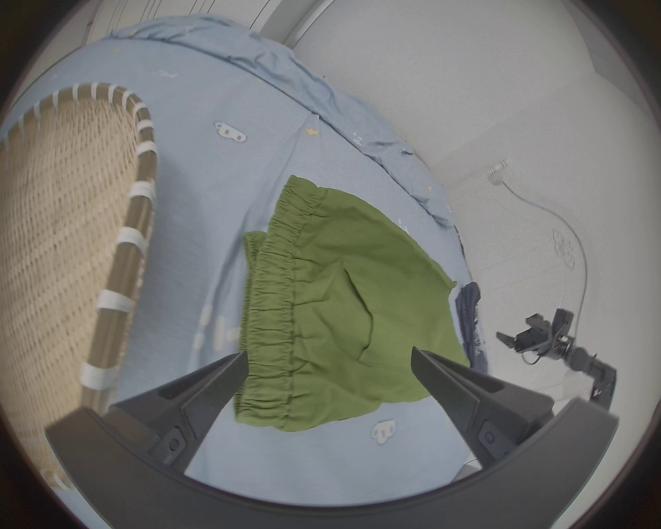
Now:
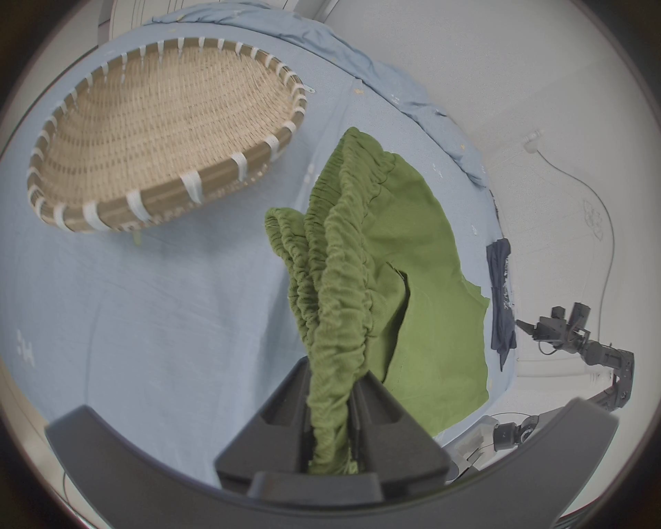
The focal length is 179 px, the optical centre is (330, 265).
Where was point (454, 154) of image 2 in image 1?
[420, 197]
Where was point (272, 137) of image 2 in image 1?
moved
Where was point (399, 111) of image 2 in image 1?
[361, 152]
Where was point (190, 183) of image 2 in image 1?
moved
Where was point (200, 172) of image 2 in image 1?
moved
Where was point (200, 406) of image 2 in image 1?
out of view
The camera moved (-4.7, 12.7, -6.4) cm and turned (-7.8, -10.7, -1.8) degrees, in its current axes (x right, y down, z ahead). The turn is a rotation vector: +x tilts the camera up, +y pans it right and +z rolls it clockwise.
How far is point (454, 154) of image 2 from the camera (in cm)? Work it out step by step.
Same point in image 1: (420, 197)
Lens distortion: too large to triangulate
Depth ≈ 56.3 cm
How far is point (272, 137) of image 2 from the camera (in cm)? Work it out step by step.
Same point in image 1: it moved, so can't triangulate
Depth ≈ 10.0 cm
